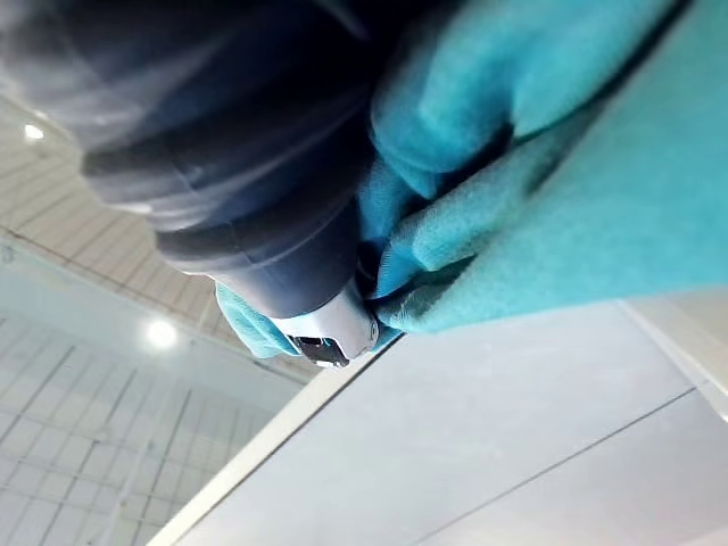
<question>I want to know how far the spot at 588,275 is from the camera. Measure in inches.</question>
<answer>The depth of the spot at 588,275 is 3.2in.</answer>
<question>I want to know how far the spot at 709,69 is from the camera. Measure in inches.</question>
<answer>The depth of the spot at 709,69 is 3.3in.</answer>
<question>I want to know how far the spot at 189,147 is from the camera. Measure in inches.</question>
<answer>The depth of the spot at 189,147 is 2.6in.</answer>
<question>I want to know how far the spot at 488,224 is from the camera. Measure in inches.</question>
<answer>The depth of the spot at 488,224 is 3.6in.</answer>
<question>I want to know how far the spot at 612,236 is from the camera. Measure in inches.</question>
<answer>The depth of the spot at 612,236 is 2.9in.</answer>
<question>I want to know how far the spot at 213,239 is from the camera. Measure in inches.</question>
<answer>The depth of the spot at 213,239 is 2.4in.</answer>
